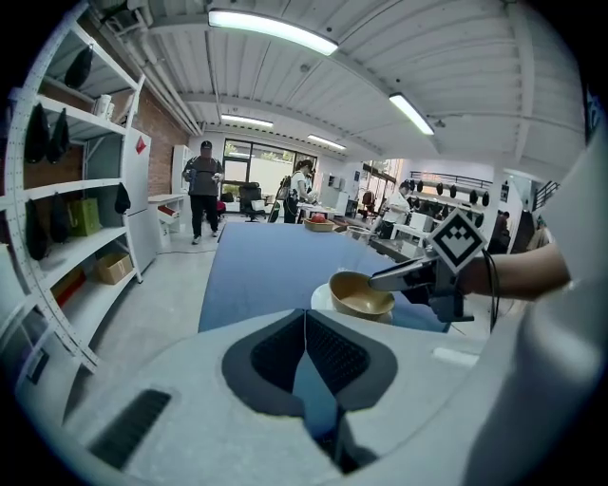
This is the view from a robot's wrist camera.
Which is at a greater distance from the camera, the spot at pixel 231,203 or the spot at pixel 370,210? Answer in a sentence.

Depth comparison of the spot at pixel 231,203 and the spot at pixel 370,210: the farther is the spot at pixel 370,210.

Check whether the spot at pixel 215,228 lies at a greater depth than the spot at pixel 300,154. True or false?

false

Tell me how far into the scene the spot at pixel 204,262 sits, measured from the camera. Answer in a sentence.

In camera coordinates, the spot at pixel 204,262 has a depth of 1.65 m.

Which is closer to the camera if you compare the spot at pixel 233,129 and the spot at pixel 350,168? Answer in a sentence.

The spot at pixel 233,129 and the spot at pixel 350,168 differ in depth, and the closer of them is the spot at pixel 233,129.

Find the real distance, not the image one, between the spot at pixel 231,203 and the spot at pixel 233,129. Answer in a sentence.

The distance separating the spot at pixel 231,203 and the spot at pixel 233,129 is roughly 2.45 m.

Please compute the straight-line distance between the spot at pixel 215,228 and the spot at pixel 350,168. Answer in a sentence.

As the crow flies, the spot at pixel 215,228 to the spot at pixel 350,168 is 5.67 m.

